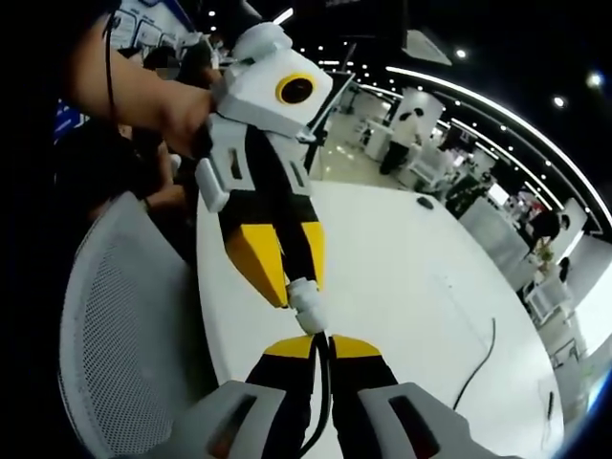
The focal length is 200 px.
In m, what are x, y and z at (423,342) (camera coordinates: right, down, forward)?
(0.221, 0.215, 0.329)

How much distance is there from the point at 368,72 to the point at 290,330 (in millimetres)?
6558

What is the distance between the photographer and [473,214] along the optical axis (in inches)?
35.21

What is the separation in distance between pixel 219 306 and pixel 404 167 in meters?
3.615

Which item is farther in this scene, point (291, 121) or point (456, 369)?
point (456, 369)

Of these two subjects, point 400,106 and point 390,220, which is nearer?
point 390,220

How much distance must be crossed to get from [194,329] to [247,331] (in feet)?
0.279

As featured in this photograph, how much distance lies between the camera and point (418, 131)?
9.077ft

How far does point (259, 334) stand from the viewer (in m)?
0.269

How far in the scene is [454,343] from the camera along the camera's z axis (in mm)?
340

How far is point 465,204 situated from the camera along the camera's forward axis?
1.938 metres

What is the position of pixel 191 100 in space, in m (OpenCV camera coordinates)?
(-0.094, -0.104, 0.106)

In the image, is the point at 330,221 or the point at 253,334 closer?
the point at 253,334

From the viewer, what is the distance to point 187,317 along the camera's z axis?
0.252 meters

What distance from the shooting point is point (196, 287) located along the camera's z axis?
30.9cm

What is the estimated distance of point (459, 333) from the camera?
0.367 meters

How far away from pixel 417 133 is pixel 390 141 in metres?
0.534

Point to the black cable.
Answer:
(325, 378)
